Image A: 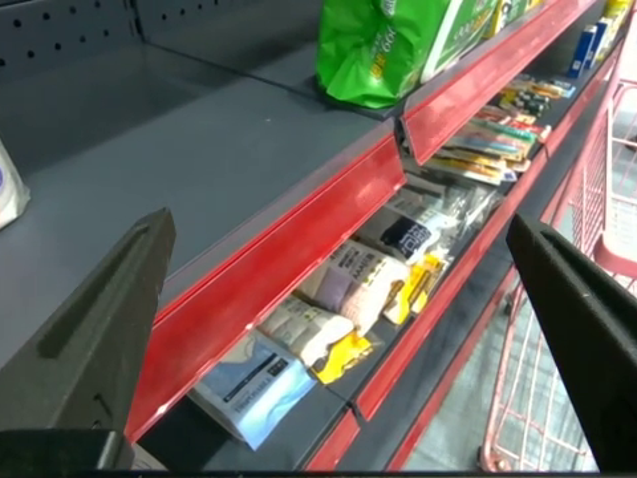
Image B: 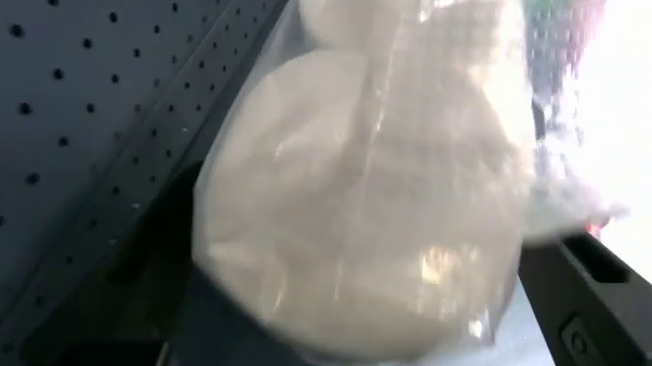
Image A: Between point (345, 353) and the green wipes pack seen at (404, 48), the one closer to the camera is the green wipes pack seen at (404, 48).
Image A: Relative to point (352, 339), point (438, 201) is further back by 166 millimeters.
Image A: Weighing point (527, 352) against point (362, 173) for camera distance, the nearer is point (362, 173).
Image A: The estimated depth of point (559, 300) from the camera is 105 millimeters.
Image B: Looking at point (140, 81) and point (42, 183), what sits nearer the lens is point (42, 183).
